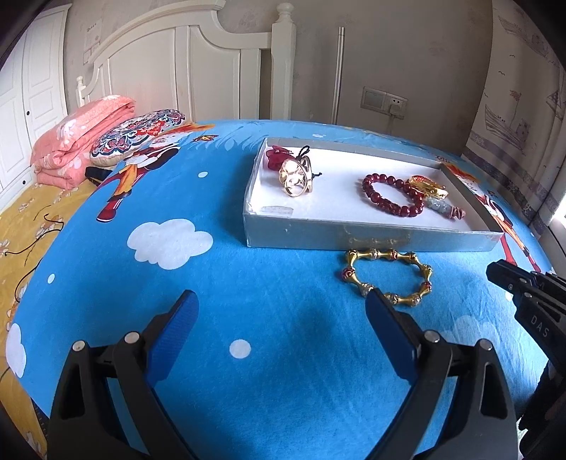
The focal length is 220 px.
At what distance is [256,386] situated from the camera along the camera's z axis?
0.098 m

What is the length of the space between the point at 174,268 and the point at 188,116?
92.6cm

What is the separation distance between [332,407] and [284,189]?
201 millimetres

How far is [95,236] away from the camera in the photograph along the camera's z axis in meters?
0.171

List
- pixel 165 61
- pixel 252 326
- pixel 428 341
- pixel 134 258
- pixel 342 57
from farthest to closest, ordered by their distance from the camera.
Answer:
1. pixel 165 61
2. pixel 342 57
3. pixel 134 258
4. pixel 252 326
5. pixel 428 341

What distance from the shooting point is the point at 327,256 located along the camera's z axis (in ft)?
0.555

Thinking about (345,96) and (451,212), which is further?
(345,96)

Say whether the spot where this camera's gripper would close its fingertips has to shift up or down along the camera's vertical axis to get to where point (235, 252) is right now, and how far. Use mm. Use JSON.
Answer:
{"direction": "up", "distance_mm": 20}

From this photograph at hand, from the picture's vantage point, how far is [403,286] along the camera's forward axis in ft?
0.484

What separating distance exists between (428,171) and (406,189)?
0.098 m

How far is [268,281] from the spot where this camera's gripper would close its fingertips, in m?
0.022

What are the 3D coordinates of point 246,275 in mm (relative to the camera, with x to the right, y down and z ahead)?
(-26, 31, 154)

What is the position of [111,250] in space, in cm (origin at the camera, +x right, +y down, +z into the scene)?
(-16.1, 1.6, 16.0)

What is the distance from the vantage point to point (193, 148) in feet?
1.059

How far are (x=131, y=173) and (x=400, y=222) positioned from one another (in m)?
0.365

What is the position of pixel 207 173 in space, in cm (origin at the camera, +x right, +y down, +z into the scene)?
(-9.6, -7.6, 26.1)

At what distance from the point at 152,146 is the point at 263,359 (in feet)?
1.284

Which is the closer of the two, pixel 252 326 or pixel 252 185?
pixel 252 326

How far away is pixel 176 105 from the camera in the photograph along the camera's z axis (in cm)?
79.0

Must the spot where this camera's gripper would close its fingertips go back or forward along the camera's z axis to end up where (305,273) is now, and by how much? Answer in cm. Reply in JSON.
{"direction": "forward", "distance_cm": 2.6}

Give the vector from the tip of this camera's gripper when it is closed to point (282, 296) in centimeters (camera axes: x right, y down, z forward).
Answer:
(0.1, 0.8, 1.2)

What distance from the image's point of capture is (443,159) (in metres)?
0.399

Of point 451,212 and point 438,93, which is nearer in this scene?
point 451,212

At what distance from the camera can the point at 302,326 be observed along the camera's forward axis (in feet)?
0.416

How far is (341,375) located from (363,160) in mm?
267

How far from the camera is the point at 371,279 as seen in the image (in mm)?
153

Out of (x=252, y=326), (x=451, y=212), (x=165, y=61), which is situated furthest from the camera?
(x=165, y=61)
